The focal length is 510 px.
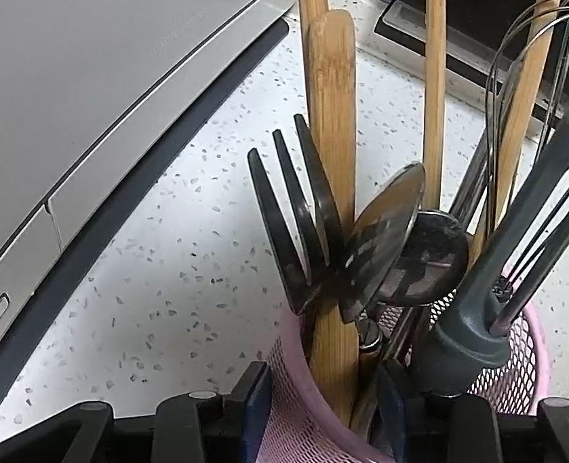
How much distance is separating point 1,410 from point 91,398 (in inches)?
1.71

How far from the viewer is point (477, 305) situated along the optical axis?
0.107 m

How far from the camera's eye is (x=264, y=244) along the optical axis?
26.3 cm

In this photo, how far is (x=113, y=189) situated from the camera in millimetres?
254

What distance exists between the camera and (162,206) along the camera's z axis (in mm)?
262

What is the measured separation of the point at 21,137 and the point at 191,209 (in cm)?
12.9

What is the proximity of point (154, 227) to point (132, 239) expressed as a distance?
1.3 centimetres

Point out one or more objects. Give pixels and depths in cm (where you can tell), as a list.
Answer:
- pink mesh holder [516, 363]
- speckled counter [167, 234]: 25.3 cm

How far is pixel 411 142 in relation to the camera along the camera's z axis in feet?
1.097

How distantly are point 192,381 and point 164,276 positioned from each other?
0.175ft

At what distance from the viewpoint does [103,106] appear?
18.5 centimetres

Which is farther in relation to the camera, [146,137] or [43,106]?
[146,137]

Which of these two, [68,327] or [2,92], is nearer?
[2,92]

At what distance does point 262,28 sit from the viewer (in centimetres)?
32.6

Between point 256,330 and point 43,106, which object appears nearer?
point 43,106

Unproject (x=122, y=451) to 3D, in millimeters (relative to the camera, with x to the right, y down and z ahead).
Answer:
(-33, 43, 90)

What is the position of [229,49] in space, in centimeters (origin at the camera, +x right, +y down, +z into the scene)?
(-3.4, -10.8, 28.7)

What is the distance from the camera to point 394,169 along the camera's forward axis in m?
0.316
